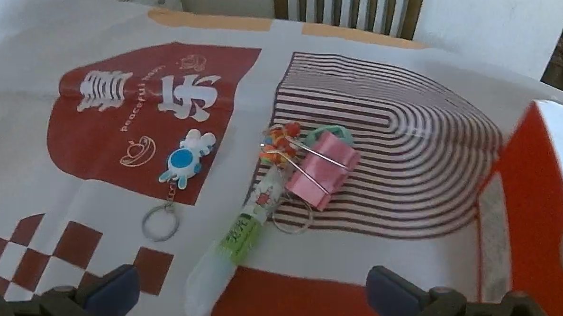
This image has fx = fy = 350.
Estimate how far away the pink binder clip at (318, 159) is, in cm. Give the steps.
Physical size ≈ 4.9 cm
Endpoints: (295, 193), (335, 136)
Size in pixels = √((335 - 295)² + (193 - 136)²) = 70 px
Distance = focal length · physical size / size in pixels = 350 · 4.9 / 70 = 24.5 cm
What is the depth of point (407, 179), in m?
0.265
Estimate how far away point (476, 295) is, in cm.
20.7
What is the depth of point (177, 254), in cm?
24.4
